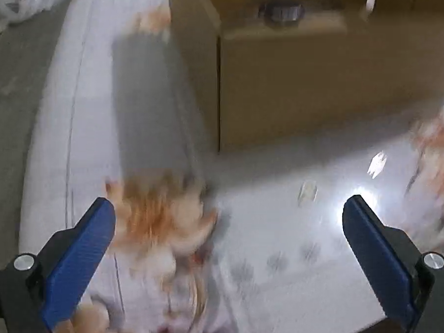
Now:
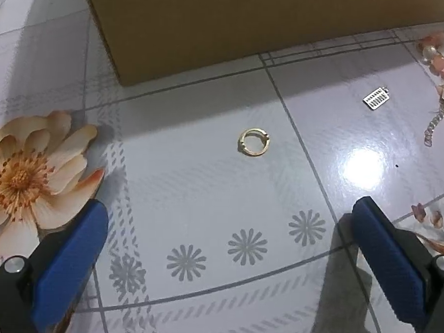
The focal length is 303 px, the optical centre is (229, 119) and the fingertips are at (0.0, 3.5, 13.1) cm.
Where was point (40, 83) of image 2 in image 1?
[147, 146]
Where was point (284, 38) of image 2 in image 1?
[323, 121]
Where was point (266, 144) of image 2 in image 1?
[316, 192]
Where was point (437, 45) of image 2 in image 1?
[420, 121]
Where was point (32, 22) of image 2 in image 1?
[119, 89]
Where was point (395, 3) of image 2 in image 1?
[393, 98]
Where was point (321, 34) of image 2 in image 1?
[345, 118]
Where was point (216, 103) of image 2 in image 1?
[281, 165]
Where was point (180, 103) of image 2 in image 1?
[258, 166]
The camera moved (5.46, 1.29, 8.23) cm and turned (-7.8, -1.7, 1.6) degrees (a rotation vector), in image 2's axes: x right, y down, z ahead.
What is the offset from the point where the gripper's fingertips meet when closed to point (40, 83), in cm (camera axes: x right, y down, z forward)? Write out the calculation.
Same point in image 1: (147, 146)
Lens distortion: too large to triangulate
Depth by eye: about 15.4 cm
Right of the camera: about -11.3 cm
Down from the camera: about -2.2 cm
Offset = (right, down, depth) - fingertips = (-11.3, -2.2, 15.4) - (0.0, 3.5, 13.1) = (-11.3, -5.7, 2.3) cm
If I closed now, would that point be between the fingertips? no
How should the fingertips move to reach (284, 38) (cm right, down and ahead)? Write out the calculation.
Same point in image 1: (323, 121)
Lens distortion: small
Without the rotation = (323, 121) rotated by (7.8, 1.7, -1.6) degrees = (333, 77)
Disparity in x = 333 - 284 = 49 px
Pixels from centre = 333 - 229 = 104 px
Depth = (focal length * move right - pixels from centre * move ahead) / disparity = (303 * 5.46 - 104 * 8.23) / 49 = (1654.38 - 855.92) / 49 = 798.46 / 49 = 16.3 cm
Right of the camera: about 3.0 cm
Down from the camera: about -4.5 cm
Offset = (right, down, depth) - fingertips = (3.0, -4.5, 16.3) - (0.0, 3.5, 13.1) = (3.0, -8.0, 3.2) cm
If I closed now, would that point be between the fingertips? no
